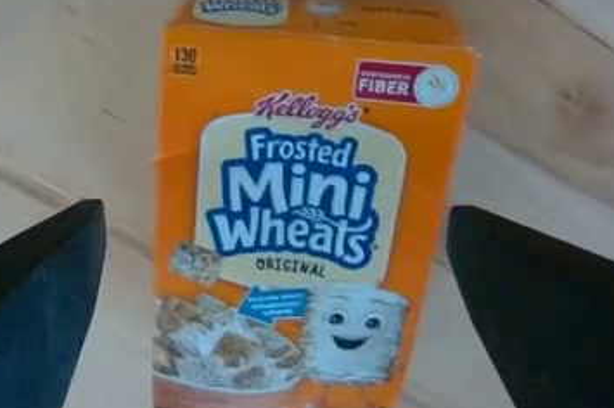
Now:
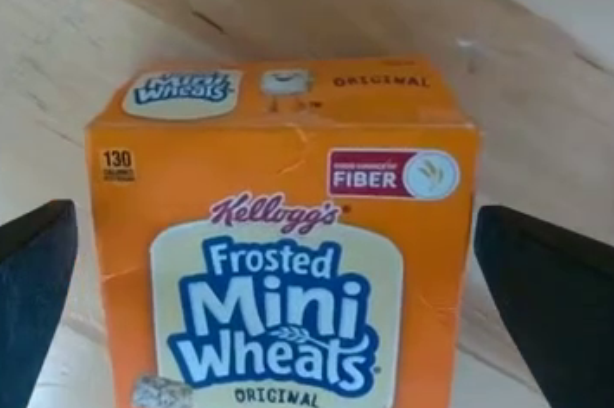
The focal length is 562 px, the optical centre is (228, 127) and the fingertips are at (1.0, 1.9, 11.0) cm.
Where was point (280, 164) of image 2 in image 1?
[317, 69]
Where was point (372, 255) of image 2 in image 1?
[382, 150]
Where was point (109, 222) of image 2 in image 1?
[171, 108]
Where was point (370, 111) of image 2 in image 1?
[393, 32]
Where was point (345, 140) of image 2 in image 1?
[371, 53]
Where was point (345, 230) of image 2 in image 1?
[363, 128]
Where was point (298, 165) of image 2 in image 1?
[332, 71]
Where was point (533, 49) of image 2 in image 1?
out of view
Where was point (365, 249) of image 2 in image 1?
[377, 145]
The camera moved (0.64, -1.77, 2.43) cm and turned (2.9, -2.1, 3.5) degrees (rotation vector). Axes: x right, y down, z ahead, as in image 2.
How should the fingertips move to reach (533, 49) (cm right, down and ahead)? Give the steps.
Match in image 1: out of view, so can't triangulate
Depth ≈ 13.0 cm
Right of the camera = (x − centre x) × depth ÷ focal length = (533 − 228) × 13.0 ÷ 562 = 7.1 cm
Down from the camera = (y − centre y) × depth ÷ focal length = (49 − 127) × 13.0 ÷ 562 = -1.8 cm
From the fingertips = (right, down, depth) − fingertips = (7.1, -1.8, 13.0) − (1.0, 1.9, 11.0) = (6.1, -3.7, 2.0) cm
Between the fingers? no
